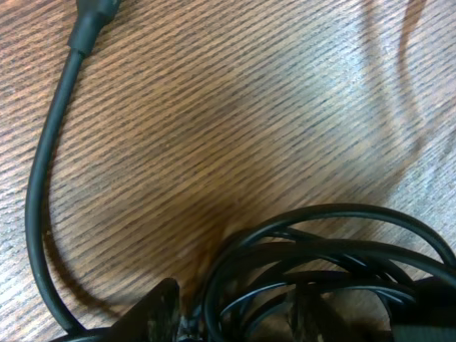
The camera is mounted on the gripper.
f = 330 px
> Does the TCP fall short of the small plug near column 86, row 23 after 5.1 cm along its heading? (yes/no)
no
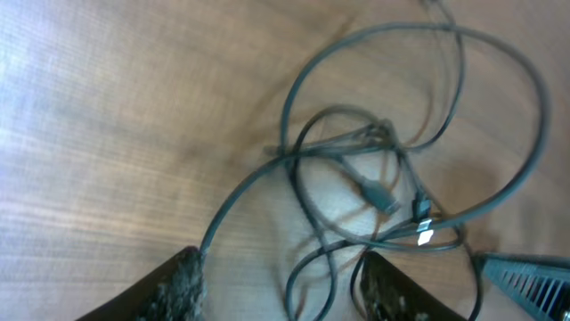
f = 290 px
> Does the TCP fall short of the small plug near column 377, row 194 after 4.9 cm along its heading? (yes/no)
yes
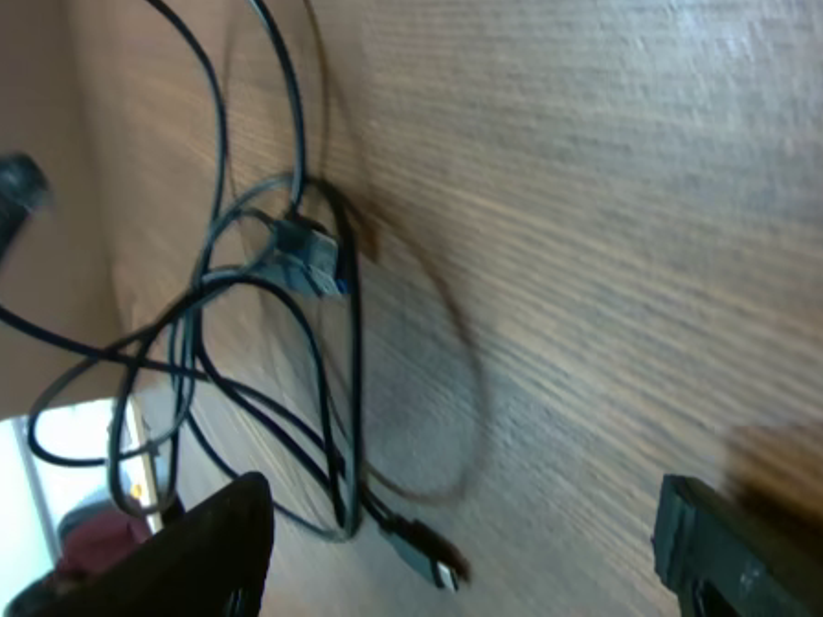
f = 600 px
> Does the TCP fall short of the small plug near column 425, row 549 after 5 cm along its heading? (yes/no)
yes
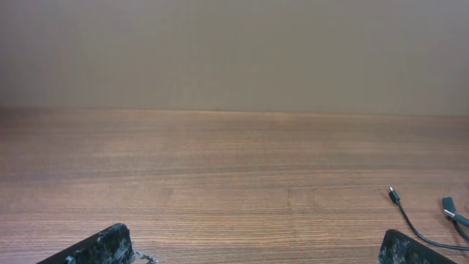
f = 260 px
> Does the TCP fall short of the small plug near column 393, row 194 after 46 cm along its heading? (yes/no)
no
